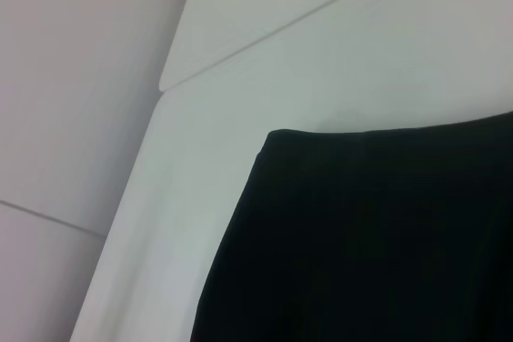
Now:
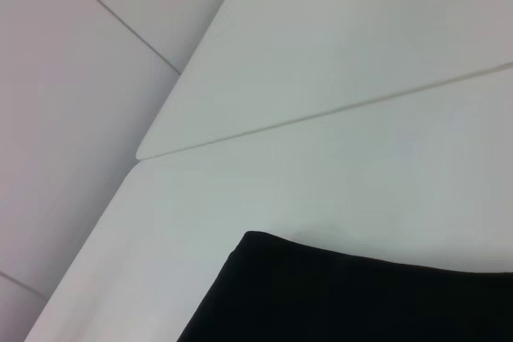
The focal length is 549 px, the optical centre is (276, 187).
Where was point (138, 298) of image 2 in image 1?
[183, 218]
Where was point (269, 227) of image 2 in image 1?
[291, 125]
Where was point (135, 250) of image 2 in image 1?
[173, 175]
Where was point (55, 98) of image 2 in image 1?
[70, 43]
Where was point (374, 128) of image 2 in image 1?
[381, 4]
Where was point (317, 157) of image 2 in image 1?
[329, 47]
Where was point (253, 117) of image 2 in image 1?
[262, 23]
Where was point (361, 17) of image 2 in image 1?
out of view
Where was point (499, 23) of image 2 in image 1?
out of view
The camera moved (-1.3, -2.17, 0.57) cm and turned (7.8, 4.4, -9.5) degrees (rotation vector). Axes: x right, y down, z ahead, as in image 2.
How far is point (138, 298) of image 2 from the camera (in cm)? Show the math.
In image 1: (183, 218)
Lens distortion: small
With the camera's turn undone = (183, 218) rotated by (-7.8, -4.4, 9.5) degrees = (127, 275)
Shift in y = 275 - 298 = -23 px
Pixels from centre = 275 - 187 = 88 px
Depth = (focal length × move down - pixels from centre × move ahead) / shift = (549 × (-2.17) - 88 × 0.57) / (-23) = (-1191.33 - 50.16) / (-23) = -1241.49 / (-23) = 54.0 cm
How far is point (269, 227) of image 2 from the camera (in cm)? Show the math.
In image 1: (291, 125)
Lens distortion: small
With the camera's turn undone = (291, 125) rotated by (-7.8, -4.4, 9.5) degrees = (253, 200)
Shift in y = 200 - 227 = -27 px
Pixels from centre = 200 - 187 = 13 px
Depth = (focal length × move down - pixels from centre × move ahead) / shift = (549 × (-2.17) - 13 × 0.57) / (-27) = (-1191.33 - 7.41) / (-27) = -1198.74 / (-27) = 44.4 cm
